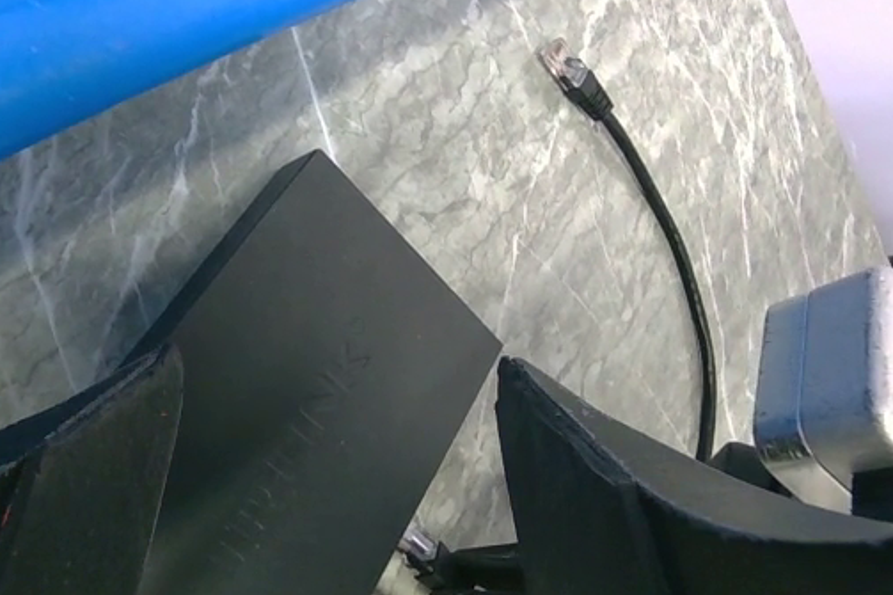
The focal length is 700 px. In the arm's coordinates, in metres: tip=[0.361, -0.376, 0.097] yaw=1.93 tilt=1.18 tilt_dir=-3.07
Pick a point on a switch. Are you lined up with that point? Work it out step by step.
Switch: at (316, 391)
Where the gripper would land if it went straight down: (232, 381)
Error right in the picture ≈ 0.028 m
Error up in the picture ≈ -0.002 m
Picture right, in the arm's axes = (cos(yaw), sin(yaw)) = (cos(1.93), sin(1.93)) = (-0.352, 0.936)
Picture up, in the arm's axes = (-sin(yaw), cos(yaw)) = (-0.936, -0.352)
Move = error right × picture right + error up × picture up = 0.028 × (-0.352, 0.936) + (-0.002) × (-0.936, -0.352) = (-0.008, 0.027) m
Target = tip + move = (0.361, -0.376) + (-0.008, 0.027) = (0.353, -0.349) m
Length of the move = √((-0.008)² + 0.027²) = 0.028 m
Lined up (within 0.02 m)? 0.028 ≥ 0.02, so no
